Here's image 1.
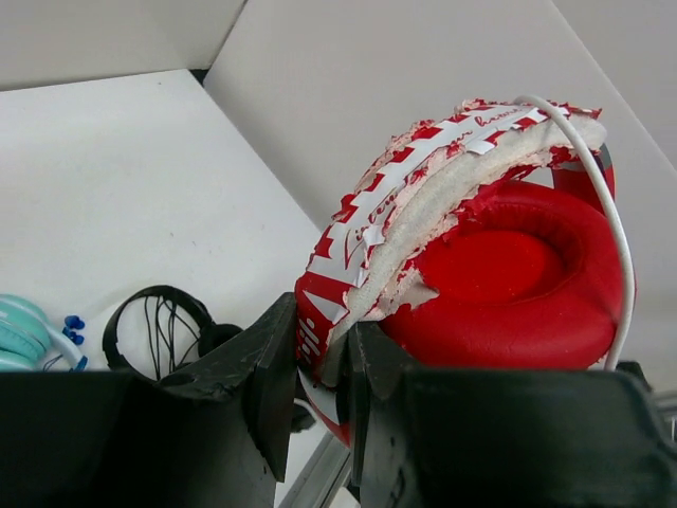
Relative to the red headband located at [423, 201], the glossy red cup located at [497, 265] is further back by 2.0 cm.
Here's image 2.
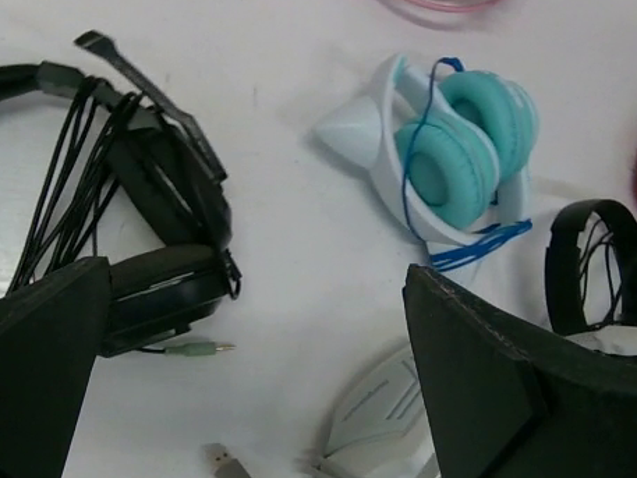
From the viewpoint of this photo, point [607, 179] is 54.8 cm away.
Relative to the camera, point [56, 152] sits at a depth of 28.1 cm.
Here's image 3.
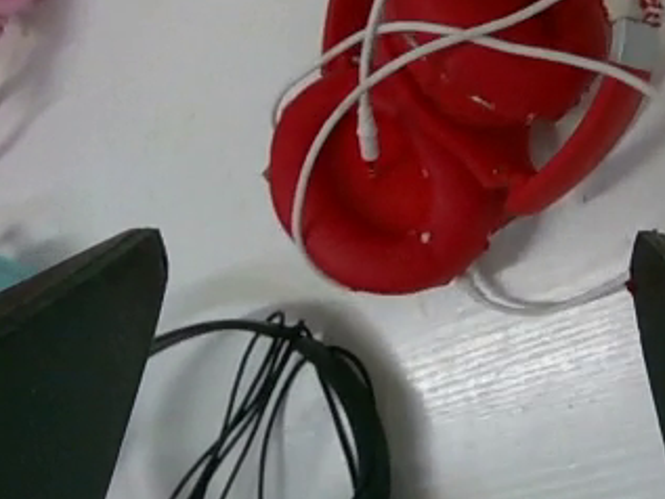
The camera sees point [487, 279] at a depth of 33.5 cm.
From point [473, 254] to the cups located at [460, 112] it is 5.6 cm.
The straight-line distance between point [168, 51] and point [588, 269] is 24.9 cm.
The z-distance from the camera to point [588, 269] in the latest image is 31.1 cm.
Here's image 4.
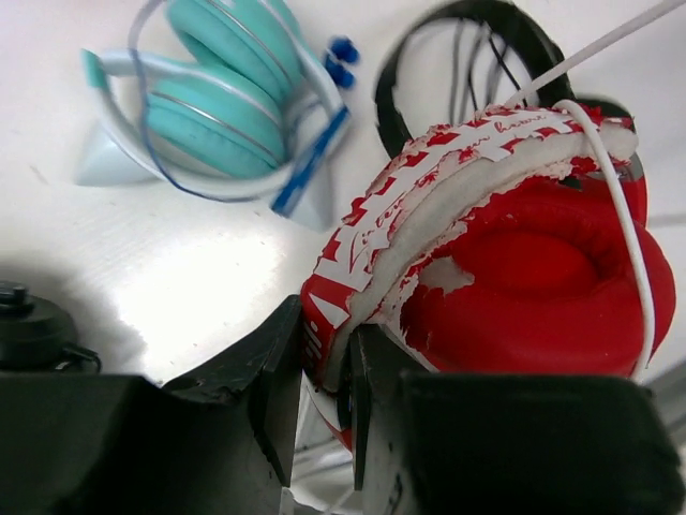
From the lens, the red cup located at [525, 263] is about 12.9 cm away.
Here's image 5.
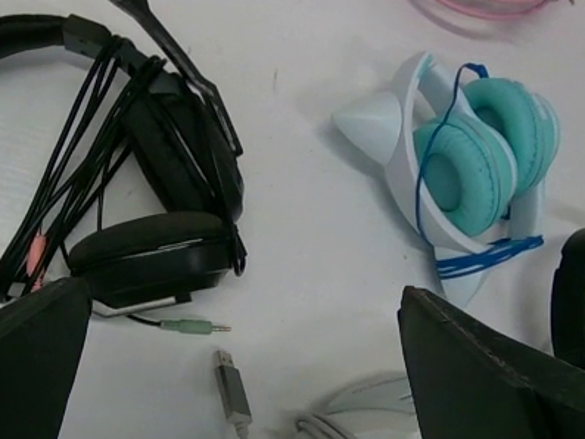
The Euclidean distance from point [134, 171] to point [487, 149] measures 22.7 cm.
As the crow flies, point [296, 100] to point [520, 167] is 16.4 cm.
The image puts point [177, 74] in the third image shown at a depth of 43.2 cm.
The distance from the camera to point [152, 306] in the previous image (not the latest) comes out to 31.7 cm.
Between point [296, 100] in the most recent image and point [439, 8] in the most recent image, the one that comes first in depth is point [296, 100] in the most recent image.
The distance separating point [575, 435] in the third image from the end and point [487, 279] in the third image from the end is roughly 6.8 cm.
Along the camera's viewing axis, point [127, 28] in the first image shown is 64.7 cm out.
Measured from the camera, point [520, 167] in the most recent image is 41.3 cm away.
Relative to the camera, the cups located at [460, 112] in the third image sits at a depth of 27.5 cm.
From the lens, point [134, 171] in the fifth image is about 35.8 cm away.
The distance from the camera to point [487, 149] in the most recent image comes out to 38.5 cm.
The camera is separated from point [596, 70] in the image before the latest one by 34.3 cm.
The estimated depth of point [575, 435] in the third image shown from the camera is 31.5 cm.
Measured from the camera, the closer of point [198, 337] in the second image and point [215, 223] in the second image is point [215, 223] in the second image.
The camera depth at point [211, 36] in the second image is 38.5 cm.
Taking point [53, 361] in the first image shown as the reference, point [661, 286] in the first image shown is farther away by 18.9 cm.
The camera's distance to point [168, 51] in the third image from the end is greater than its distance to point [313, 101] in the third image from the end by 12.4 cm.
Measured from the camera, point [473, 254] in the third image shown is 30.2 cm away.
